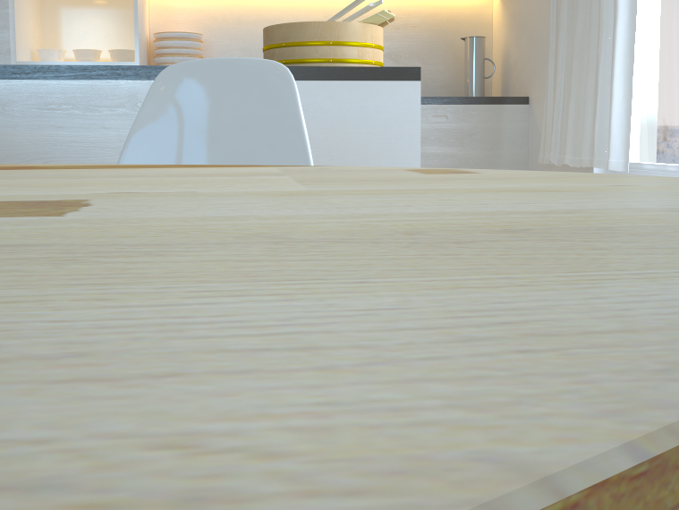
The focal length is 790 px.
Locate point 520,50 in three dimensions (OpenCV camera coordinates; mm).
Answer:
(976, -1102, 4215)

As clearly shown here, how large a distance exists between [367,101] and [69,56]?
271 centimetres

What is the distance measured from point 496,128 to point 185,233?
3991 millimetres

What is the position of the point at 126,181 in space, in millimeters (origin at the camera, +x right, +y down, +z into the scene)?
(-164, -57, 608)

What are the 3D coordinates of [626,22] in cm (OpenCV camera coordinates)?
(110, -89, 299)

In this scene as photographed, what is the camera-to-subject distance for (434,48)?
4.60 m

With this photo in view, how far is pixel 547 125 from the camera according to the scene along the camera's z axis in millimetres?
3684

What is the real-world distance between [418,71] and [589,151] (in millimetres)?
1266

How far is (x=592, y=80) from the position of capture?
3.17m

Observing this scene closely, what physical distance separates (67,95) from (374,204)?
6.23ft

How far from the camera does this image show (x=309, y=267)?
212 mm

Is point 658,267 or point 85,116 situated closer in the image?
point 658,267

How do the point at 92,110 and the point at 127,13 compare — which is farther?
the point at 127,13

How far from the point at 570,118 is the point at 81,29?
2686 mm

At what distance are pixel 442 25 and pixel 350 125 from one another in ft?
8.63

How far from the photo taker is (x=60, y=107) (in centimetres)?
210

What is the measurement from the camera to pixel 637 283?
0.19 m

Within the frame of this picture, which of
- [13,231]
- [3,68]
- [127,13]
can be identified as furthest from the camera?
[127,13]

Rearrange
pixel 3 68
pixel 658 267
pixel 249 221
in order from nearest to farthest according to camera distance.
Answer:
pixel 658 267 → pixel 249 221 → pixel 3 68

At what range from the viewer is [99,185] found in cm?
56

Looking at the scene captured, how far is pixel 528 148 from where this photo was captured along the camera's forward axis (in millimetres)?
4166

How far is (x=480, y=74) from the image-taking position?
4417mm
